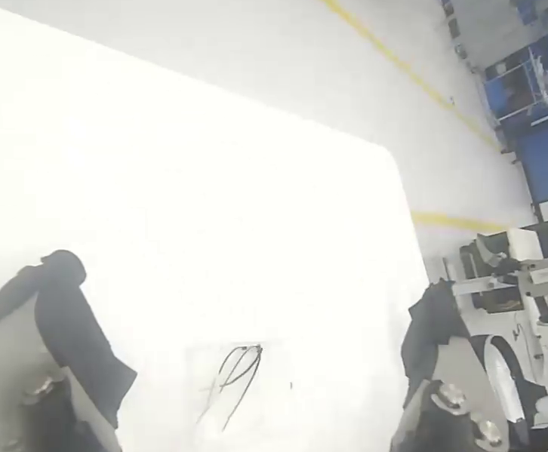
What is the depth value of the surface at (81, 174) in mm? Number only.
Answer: 296
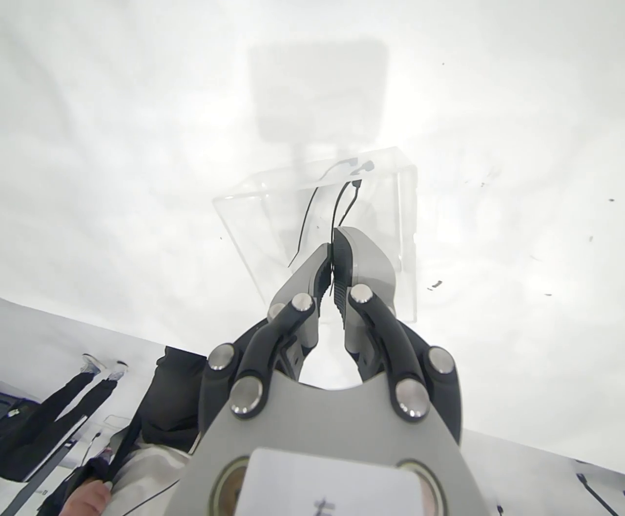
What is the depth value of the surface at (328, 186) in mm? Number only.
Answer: 141
